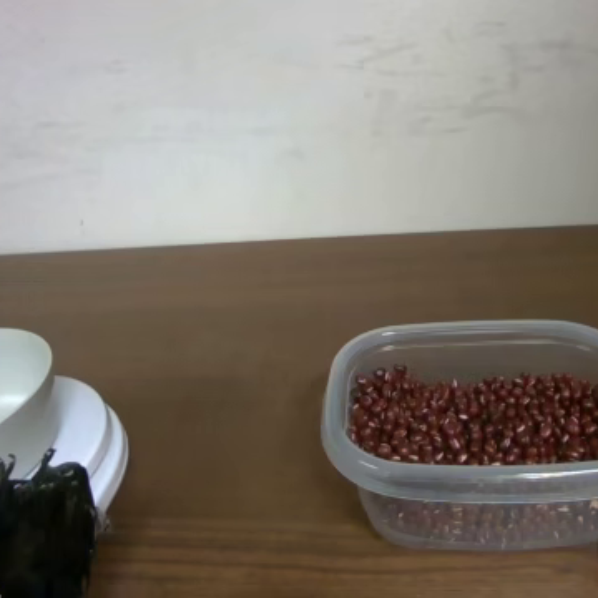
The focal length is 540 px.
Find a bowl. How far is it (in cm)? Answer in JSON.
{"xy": [460, 507], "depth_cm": 22.9}
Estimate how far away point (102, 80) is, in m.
0.556
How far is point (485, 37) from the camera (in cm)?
52.7
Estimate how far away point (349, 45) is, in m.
0.534
